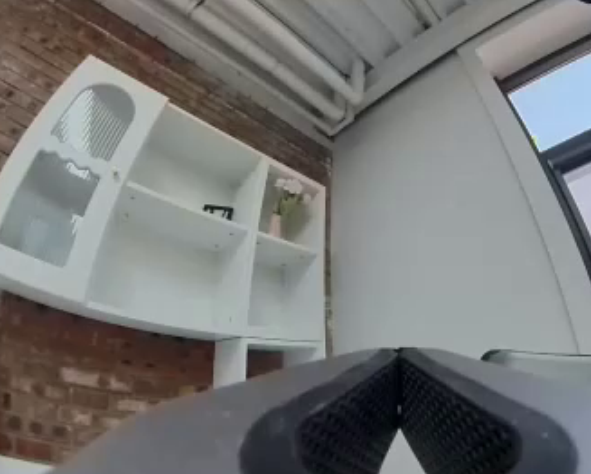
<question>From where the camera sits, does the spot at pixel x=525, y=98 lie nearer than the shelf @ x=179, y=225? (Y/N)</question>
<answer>N.</answer>
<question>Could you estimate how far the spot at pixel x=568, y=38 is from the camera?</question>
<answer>Roughly 33.6 inches.</answer>
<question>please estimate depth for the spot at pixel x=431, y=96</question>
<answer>Roughly 52.5 inches.</answer>
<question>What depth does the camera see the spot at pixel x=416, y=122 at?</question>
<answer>Roughly 54.0 inches.</answer>
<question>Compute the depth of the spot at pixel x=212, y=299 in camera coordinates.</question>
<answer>Roughly 42.1 inches.</answer>
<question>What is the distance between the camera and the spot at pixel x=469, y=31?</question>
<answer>Roughly 44.2 inches.</answer>
